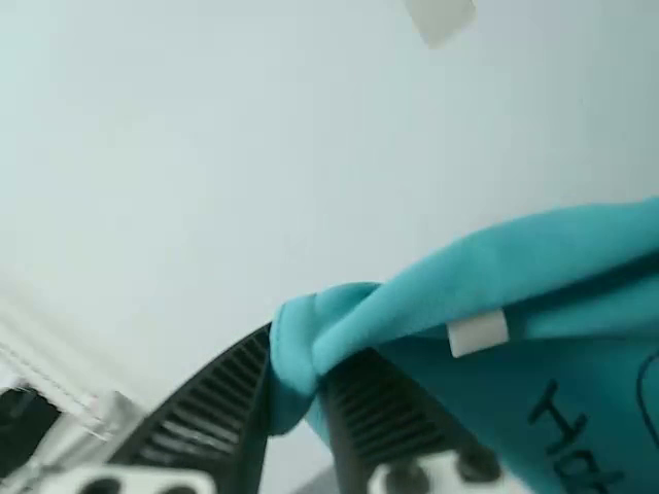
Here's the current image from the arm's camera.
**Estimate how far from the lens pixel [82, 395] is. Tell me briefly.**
From where the picture was taken, pixel [82, 395] is about 55.4 centimeters away.

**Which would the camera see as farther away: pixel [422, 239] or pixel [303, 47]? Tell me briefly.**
Of the two, pixel [422, 239] and pixel [303, 47], the farther is pixel [422, 239].

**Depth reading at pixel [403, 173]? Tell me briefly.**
Pixel [403, 173] lies at roughly 51.0 centimeters from the camera.

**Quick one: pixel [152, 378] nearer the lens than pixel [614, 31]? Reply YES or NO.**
NO

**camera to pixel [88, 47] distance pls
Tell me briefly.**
In this image, the depth of pixel [88, 47] is roughly 44.5 centimeters.

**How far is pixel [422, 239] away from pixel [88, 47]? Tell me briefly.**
The 3D distance between pixel [422, 239] and pixel [88, 47] comes to 39.5 centimeters.

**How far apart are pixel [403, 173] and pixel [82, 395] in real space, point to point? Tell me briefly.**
Going straight from pixel [403, 173] to pixel [82, 395] covers 45.6 centimeters.

